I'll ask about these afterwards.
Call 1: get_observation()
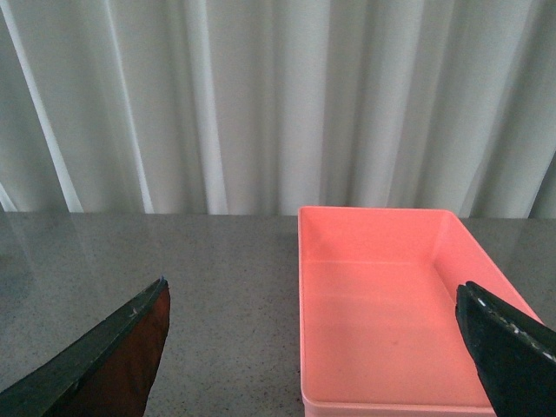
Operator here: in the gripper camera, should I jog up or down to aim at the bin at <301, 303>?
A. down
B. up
A

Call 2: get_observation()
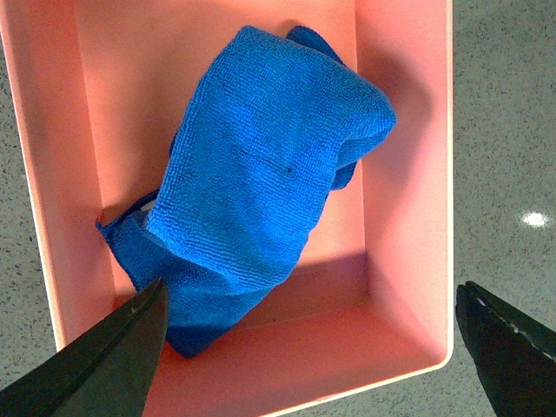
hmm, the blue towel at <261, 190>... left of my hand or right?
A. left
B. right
A

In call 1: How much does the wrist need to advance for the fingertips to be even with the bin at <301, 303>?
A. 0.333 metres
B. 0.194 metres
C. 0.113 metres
B

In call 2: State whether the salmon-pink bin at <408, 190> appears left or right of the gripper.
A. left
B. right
B

